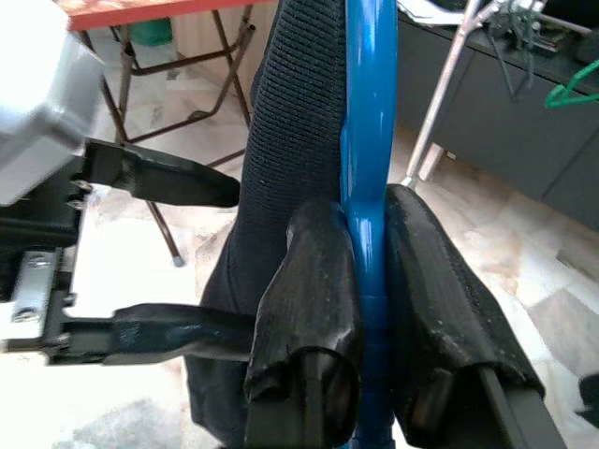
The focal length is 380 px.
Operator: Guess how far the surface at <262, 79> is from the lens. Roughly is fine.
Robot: 4 inches
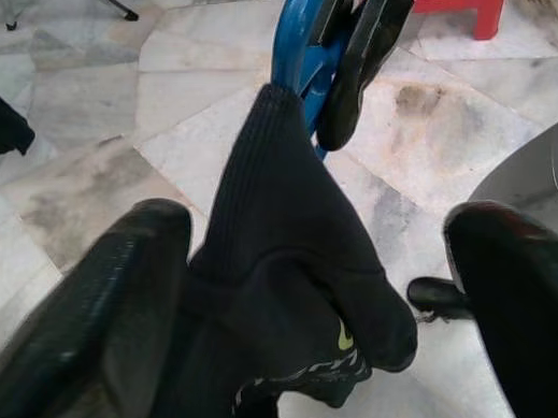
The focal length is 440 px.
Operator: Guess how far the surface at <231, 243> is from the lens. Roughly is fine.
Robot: 5 inches
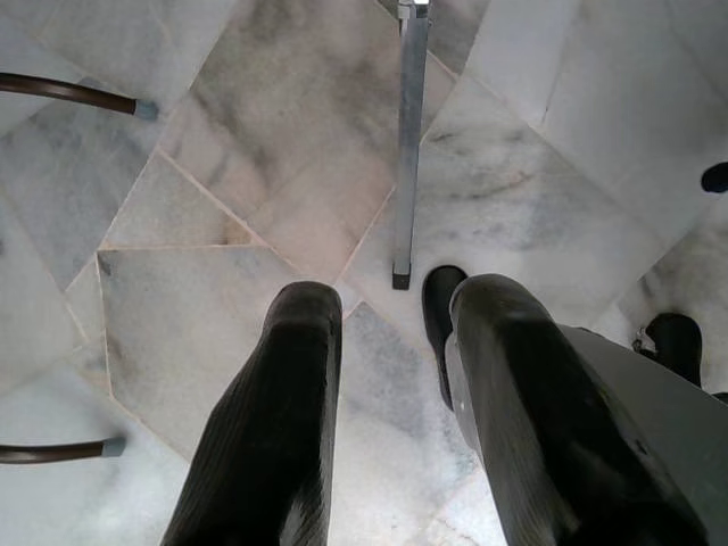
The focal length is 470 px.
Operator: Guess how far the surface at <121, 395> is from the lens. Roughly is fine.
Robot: 26 inches
